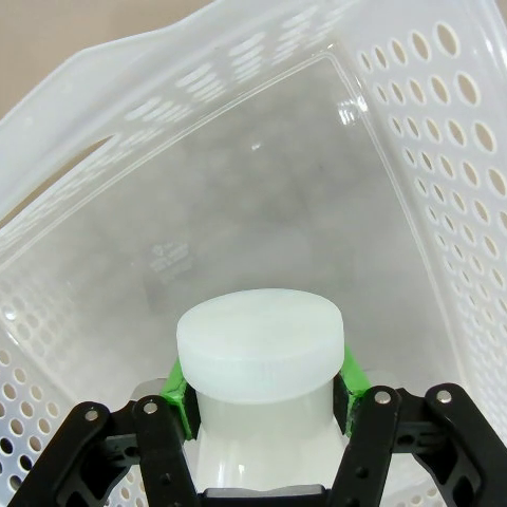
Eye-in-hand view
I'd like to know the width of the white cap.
5.5 centimeters

